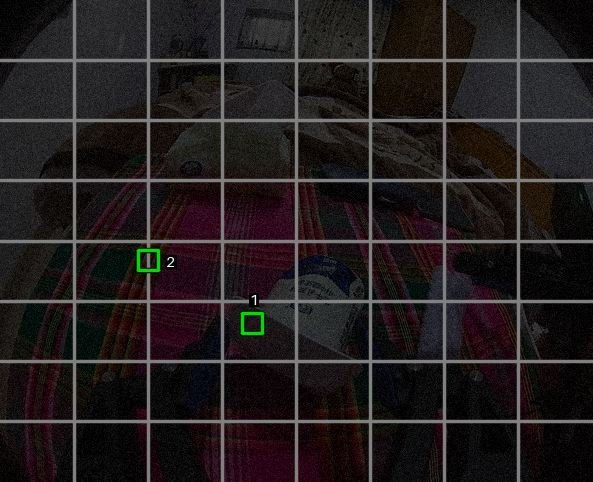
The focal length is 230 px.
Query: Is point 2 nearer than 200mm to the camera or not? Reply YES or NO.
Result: YES
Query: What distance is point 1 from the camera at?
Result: around 99mm
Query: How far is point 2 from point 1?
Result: around 118mm
